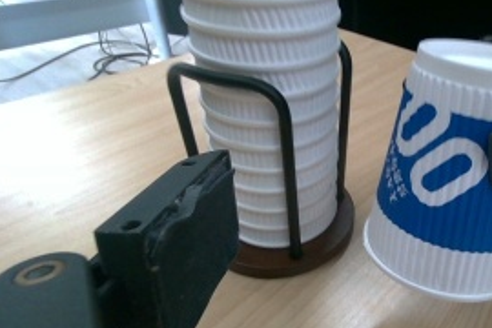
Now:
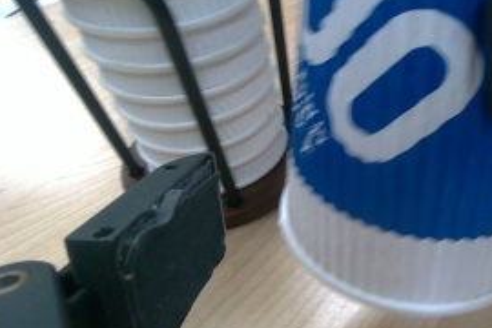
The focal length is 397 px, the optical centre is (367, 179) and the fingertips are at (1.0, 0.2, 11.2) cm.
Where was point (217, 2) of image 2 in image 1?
[314, 107]
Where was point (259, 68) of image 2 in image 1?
[329, 153]
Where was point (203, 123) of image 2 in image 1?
[289, 189]
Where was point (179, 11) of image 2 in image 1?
[292, 112]
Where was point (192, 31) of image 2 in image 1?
[296, 125]
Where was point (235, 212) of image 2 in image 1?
[296, 264]
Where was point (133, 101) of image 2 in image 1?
[240, 169]
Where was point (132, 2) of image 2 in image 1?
[262, 105]
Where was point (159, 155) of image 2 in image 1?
[249, 214]
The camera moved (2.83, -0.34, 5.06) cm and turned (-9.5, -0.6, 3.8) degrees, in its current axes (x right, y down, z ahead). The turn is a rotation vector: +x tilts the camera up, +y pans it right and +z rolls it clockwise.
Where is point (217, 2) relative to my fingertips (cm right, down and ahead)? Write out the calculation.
In image 1: (314, 107)
Lens distortion: small
Without the rotation = (314, 107) rotated by (9.5, 0.6, -3.8) degrees = (309, 40)
Disparity in x = 309 - 217 = 92 px
Pixels from centre = 309 - 367 = -58 px
Depth = (focal length × move right - pixels from centre × move ahead) / disparity = (397 × 2.83 - (-58) × 5.06) / 92 = (1123.51 - (-293.48)) / 92 = 1416.99 / 92 = 15.4 cm
Right of the camera = (x - centre x) × depth / focal length = (217 - 367) × 15.4 / 397 = -5.8 cm
Down from the camera = (y - centre y) × depth / focal length = (2 - 179) × 15.4 / 397 = -6.9 cm
From the fingertips = (right, down, depth) - fingertips = (-5.8, -6.9, 15.4) - (1.0, 0.2, 11.2) = (-6.8, -7.1, 4.2) cm
If I closed now, would that point be between the fingertips? no
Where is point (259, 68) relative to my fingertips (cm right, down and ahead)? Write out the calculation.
In image 1: (329, 153)
Lens distortion: small
Without the rotation = (329, 153) rotated by (9.5, 0.6, -3.8) degrees = (328, 88)
Disparity in x = 328 - 259 = 69 px
Pixels from centre = 328 - 367 = -39 px
Depth = (focal length × move right - pixels from centre × move ahead) / disparity = (397 × 2.83 - (-39) × 5.06) / 69 = (1123.51 - (-197.34)) / 69 = 1320.85 / 69 = 19.1 cm
Right of the camera = (x - centre x) × depth / focal length = (259 - 367) × 19.1 / 397 = -5.2 cm
Down from the camera = (y - centre y) × depth / focal length = (68 - 179) × 19.1 / 397 = -5.3 cm
From the fingertips = (right, down, depth) - fingertips = (-5.2, -5.3, 19.1) - (1.0, 0.2, 11.2) = (-6.2, -5.5, 7.9) cm
If I closed now, would that point be between the fingertips? no
